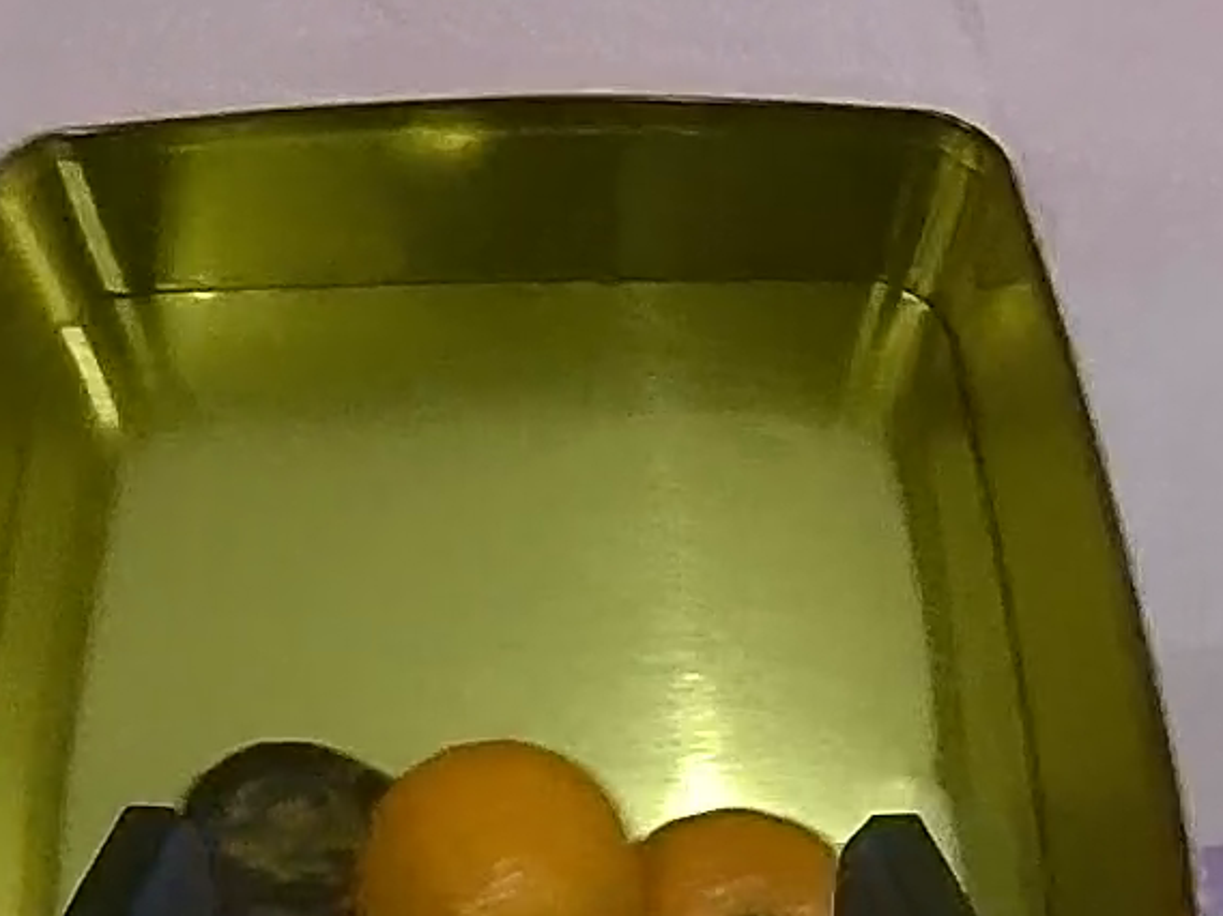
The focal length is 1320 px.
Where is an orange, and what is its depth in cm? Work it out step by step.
Location: (491, 874)
Opposite edges: (355, 898), (641, 898)
Span in the image = 641 - 355 = 286 px
Real span ≈ 3.5 cm
Distance from the camera = focal length * real span / span in the image = 1320 * 3.5 / 286 = 16.2 cm
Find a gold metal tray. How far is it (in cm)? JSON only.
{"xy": [671, 446], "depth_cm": 23.2}
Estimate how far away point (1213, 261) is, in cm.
25.4
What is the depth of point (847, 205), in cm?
22.7
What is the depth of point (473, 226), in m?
0.235
